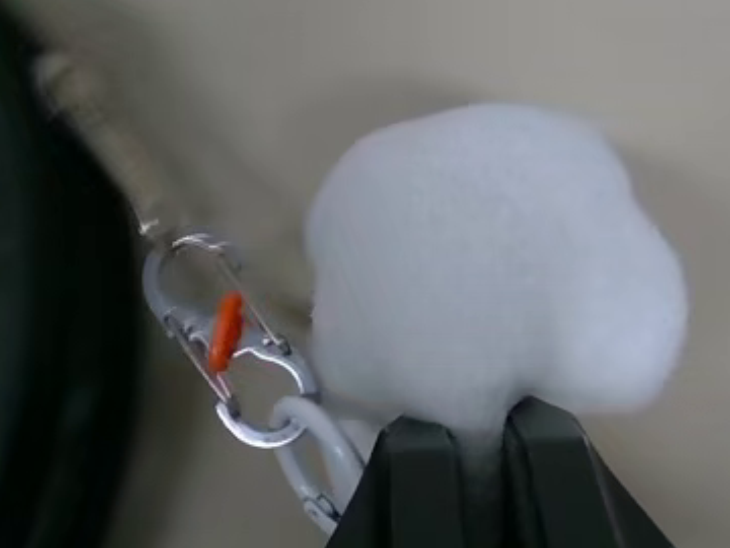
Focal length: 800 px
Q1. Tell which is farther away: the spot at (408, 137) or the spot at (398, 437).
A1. spot at (408, 137)

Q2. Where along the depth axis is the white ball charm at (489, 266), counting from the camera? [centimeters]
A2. 8.8

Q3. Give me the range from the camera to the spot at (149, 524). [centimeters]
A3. 11.6

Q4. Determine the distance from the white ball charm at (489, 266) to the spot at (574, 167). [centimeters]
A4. 1.8

